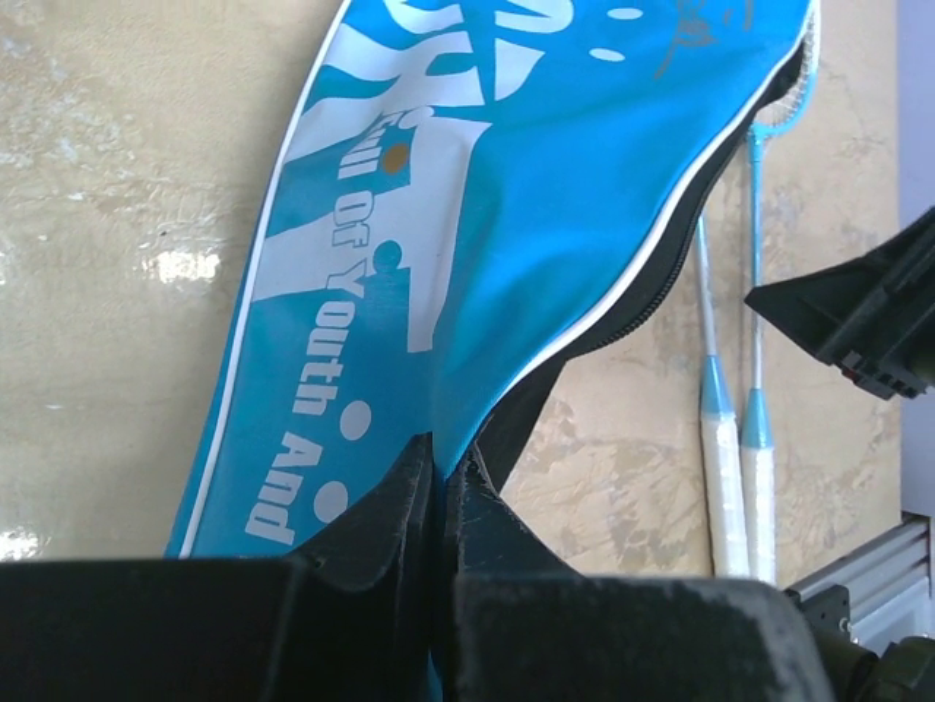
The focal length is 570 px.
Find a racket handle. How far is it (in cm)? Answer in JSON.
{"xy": [719, 427], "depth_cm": 44.3}
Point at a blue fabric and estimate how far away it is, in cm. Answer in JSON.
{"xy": [488, 160], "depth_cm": 17.5}
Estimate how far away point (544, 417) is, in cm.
36.6
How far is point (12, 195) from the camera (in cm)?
22.3
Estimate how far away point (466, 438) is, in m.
0.124
